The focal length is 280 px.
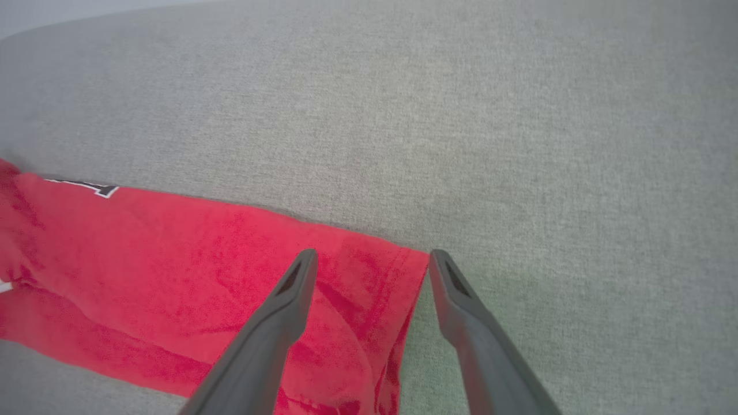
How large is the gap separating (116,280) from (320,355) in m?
0.137

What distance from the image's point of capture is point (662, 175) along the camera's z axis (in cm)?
17.2

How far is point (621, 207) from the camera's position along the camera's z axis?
16.8cm

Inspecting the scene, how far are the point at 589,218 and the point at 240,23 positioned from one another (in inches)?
13.56

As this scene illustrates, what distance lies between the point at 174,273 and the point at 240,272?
4.3 centimetres

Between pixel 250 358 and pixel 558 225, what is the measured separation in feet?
0.579

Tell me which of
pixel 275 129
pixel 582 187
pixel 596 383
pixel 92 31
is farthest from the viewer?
pixel 92 31

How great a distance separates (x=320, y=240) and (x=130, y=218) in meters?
0.130

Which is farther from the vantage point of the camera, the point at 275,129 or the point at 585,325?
the point at 275,129

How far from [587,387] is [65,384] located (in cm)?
33.8

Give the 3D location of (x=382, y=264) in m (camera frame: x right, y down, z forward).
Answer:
(0.007, 0.031, 0.153)

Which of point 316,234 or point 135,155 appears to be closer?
point 316,234

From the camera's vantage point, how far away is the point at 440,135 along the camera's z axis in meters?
0.199

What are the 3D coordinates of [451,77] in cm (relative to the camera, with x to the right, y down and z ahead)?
(6.3, -9.7, 21.6)

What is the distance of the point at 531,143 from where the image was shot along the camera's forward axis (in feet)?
0.619

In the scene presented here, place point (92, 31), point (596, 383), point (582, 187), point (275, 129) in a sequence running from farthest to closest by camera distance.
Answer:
point (92, 31) → point (275, 129) → point (582, 187) → point (596, 383)

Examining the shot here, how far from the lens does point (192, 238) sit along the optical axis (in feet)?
0.568

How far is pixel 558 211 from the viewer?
0.172 meters

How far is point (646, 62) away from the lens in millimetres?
207

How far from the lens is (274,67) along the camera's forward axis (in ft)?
0.801

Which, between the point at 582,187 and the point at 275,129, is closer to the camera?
the point at 582,187

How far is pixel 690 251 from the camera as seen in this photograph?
6.17 inches

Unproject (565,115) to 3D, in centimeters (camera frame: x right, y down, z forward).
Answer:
(13.4, -6.2, 19.3)
